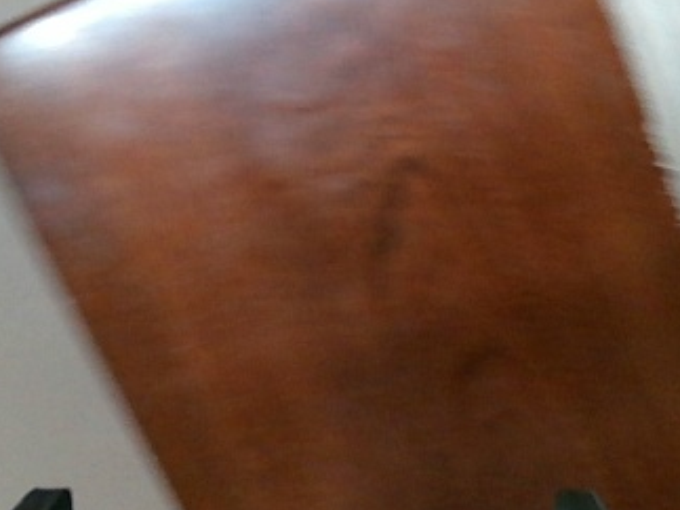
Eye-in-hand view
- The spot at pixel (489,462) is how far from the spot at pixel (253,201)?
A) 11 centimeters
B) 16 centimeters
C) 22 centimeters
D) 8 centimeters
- B)
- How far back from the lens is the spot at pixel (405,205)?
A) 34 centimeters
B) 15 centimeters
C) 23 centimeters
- A)
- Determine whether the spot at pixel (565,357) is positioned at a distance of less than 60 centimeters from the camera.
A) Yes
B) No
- A)
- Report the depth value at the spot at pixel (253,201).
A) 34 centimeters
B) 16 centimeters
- A)
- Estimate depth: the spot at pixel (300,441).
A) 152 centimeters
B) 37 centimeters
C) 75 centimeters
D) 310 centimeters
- B)
